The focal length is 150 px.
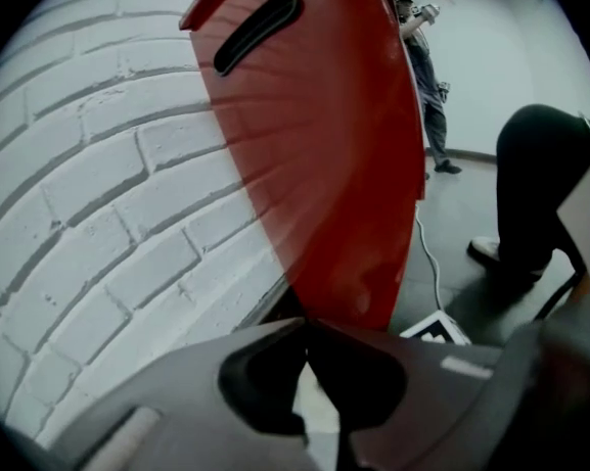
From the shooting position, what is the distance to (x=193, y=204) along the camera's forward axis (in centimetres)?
21.1

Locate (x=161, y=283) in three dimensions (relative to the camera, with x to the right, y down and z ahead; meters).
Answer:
(-0.186, 0.064, 0.170)

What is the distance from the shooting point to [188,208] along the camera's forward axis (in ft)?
0.672

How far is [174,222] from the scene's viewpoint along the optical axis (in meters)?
0.188

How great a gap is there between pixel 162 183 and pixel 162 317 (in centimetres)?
18.8

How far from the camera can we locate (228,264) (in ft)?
0.868

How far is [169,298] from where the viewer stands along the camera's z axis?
0.178 m

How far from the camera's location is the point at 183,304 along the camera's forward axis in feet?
0.639

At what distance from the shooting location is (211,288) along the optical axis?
0.772 feet

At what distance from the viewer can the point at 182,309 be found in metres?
0.193

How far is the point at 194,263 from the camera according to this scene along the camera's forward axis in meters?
0.213

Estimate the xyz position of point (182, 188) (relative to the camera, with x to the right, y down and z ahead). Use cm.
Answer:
(-16.4, -7.0, 19.5)

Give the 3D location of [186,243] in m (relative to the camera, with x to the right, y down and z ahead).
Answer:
(-0.160, 0.010, 0.203)
